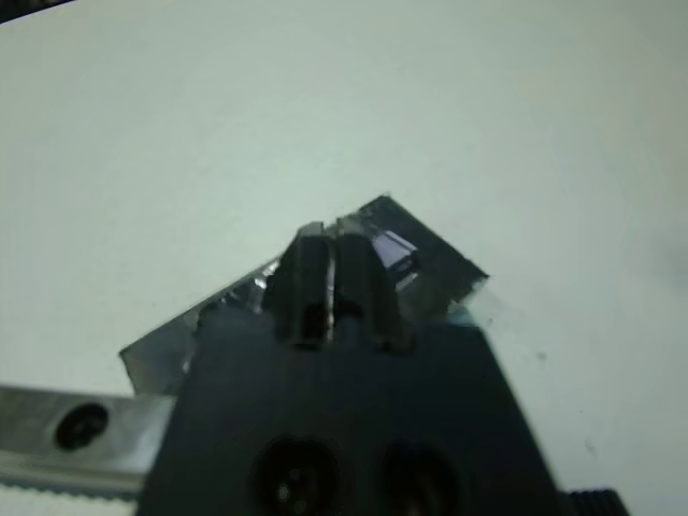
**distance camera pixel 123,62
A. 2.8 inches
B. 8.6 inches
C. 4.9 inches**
B.

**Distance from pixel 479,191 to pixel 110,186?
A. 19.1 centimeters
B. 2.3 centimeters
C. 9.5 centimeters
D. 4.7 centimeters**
A.

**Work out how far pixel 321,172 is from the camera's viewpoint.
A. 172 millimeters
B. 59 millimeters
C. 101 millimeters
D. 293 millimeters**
A.

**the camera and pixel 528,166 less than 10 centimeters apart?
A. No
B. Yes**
A.

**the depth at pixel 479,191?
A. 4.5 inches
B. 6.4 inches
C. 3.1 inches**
B.

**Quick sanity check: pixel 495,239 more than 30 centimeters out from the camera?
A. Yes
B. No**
B.

